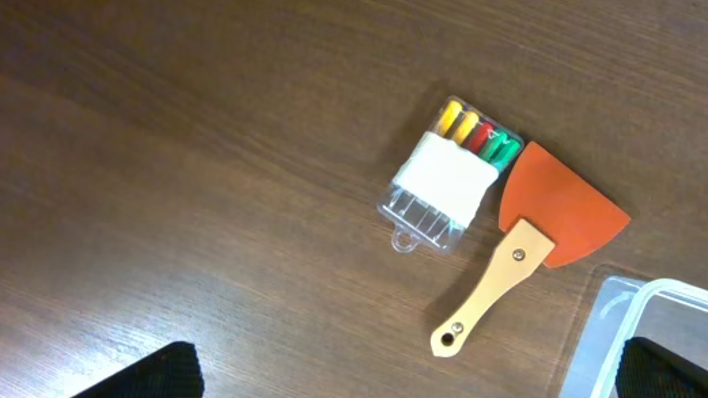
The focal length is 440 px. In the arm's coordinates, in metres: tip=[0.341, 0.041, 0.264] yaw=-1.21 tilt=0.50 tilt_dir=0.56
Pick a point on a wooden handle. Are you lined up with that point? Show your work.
Wooden handle: pixel (525, 247)
Spot straight below the gripper: (446, 260)
Error right in the picture ≈ 0.061 m
Error up in the picture ≈ 0.012 m
Picture right, in the arm's axes = (cos(yaw), sin(yaw)) = (cos(-1.21), sin(-1.21)) = (0.353, -0.936)
Picture up, in the arm's axes = (-sin(yaw), cos(yaw)) = (0.936, 0.353)
Move = error right × picture right + error up × picture up = 0.061 × (0.353, -0.936) + 0.012 × (0.936, 0.353) = (0.033, -0.053) m
Target = tip + move = (0.341, 0.041) + (0.033, -0.053) = (0.374, -0.012) m
Distance to move = √(0.033² + (-0.053)²) = 0.062 m
Lined up (within 0.02 m)? 0.062 ≥ 0.02, so no
